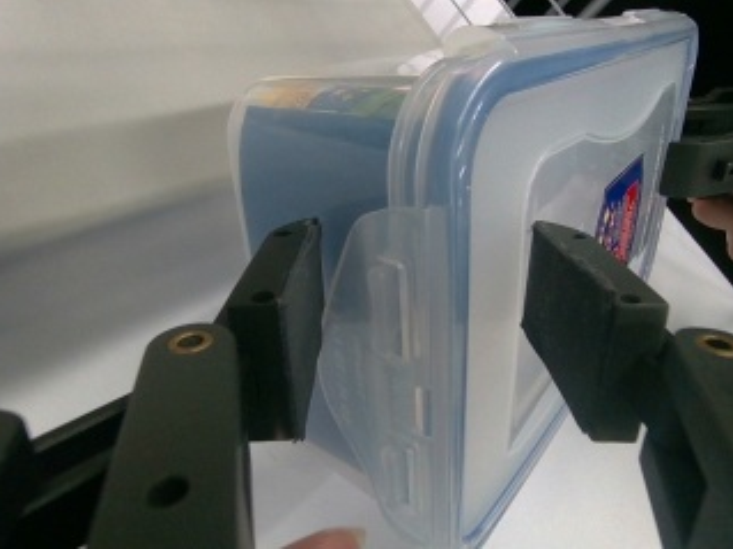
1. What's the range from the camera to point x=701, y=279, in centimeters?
46.7 centimeters
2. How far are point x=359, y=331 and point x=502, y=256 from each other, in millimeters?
38 millimeters
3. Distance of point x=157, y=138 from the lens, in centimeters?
21.4 centimeters
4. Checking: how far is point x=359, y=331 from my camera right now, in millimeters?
119 millimeters
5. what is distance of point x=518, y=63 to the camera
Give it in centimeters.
10.1 centimeters
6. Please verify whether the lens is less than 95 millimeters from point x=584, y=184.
No
